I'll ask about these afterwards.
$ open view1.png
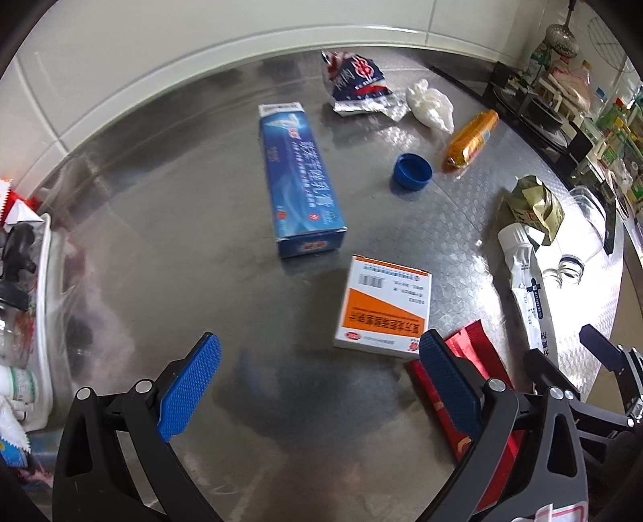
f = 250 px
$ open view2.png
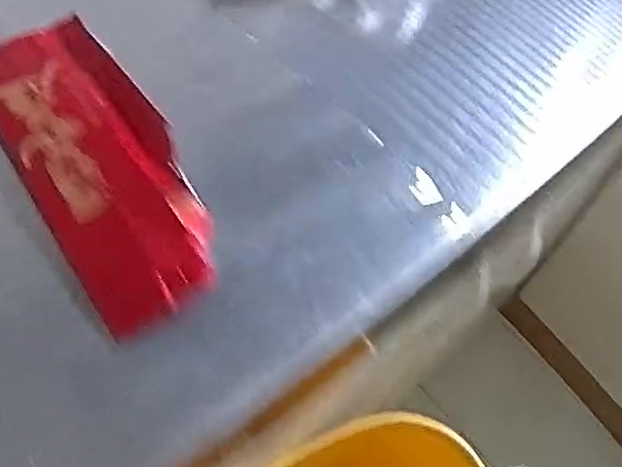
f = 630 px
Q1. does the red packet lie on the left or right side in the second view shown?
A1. left

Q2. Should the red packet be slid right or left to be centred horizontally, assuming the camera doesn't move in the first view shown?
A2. left

